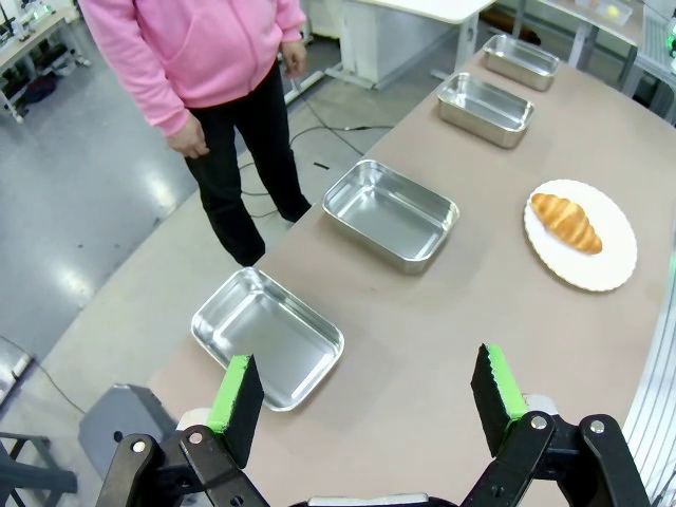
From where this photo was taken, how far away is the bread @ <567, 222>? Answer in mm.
about 529 millimetres
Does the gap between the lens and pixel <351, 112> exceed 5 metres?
no
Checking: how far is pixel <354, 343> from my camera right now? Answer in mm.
about 510 millimetres
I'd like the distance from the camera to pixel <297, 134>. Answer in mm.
about 2077 millimetres
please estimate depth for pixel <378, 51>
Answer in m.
about 2.071 metres
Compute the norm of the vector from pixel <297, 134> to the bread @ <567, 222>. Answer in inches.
about 70.0 inches
